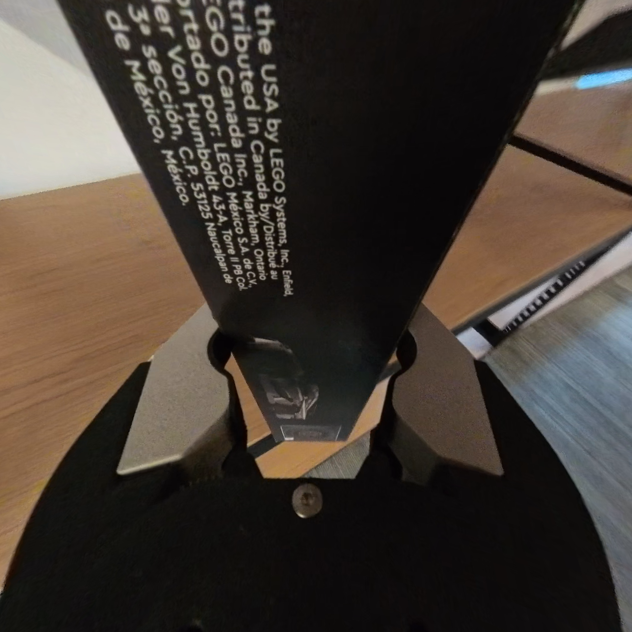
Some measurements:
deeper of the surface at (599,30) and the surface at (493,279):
the surface at (493,279)
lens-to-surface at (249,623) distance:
3.8 cm
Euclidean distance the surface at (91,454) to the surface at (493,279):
48.4 cm
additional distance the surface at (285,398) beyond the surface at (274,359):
2.7 cm
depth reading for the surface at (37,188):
52.5 cm
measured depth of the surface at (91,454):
6.2 cm
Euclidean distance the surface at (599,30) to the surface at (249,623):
18.6 cm
